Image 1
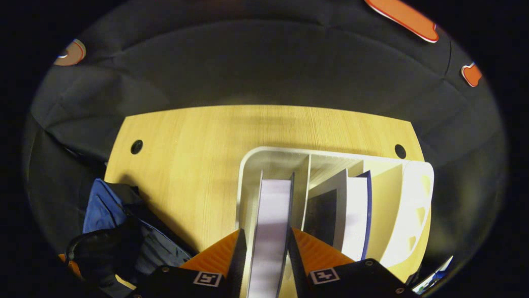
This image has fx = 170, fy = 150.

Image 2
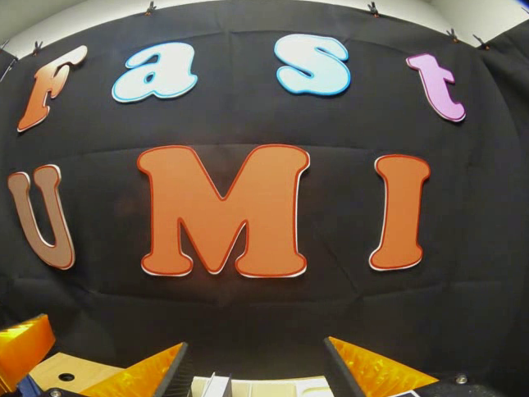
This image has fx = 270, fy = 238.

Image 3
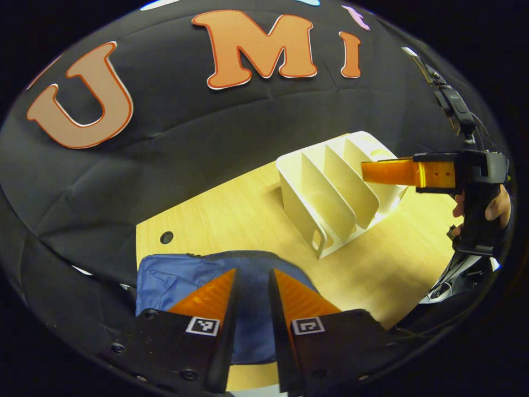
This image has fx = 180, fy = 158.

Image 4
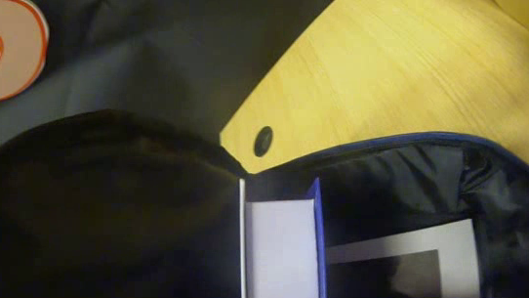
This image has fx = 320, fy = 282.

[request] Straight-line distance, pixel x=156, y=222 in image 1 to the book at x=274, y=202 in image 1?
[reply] 31.3 cm
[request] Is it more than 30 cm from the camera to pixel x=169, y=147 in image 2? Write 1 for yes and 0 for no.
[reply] 1
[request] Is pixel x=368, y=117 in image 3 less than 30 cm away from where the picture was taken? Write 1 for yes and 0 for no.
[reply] 0
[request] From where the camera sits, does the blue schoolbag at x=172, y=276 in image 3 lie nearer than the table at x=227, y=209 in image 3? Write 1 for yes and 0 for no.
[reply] 1
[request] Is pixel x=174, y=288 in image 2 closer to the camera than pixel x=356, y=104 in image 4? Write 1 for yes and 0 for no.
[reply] 0
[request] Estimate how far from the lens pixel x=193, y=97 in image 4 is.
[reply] 57.0 cm
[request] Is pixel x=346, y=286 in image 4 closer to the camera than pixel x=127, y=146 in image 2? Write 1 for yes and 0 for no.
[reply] 1
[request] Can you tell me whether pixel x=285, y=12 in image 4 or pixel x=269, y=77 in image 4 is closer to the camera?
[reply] Pixel x=285, y=12 in image 4
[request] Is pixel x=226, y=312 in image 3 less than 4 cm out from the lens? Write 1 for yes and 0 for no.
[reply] 0
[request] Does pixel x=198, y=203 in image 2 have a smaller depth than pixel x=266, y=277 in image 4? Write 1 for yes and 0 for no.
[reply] 0
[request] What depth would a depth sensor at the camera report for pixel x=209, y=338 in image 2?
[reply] 53.8 cm
